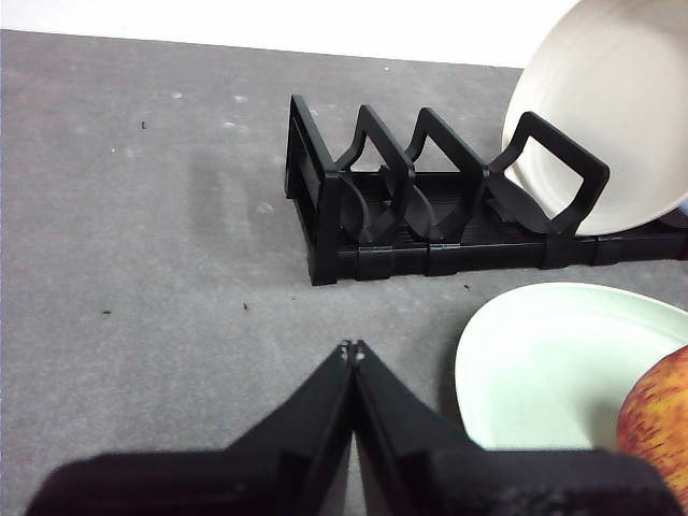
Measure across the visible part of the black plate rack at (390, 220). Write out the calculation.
True size: about 22.9 cm
Edges: (286, 191), (608, 169)
Size in pixels = sqrt((608 - 286)^2 + (191 - 169)^2) = 323 px
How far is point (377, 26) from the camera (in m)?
0.723
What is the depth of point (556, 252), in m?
0.353
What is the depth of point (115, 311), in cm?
26.7
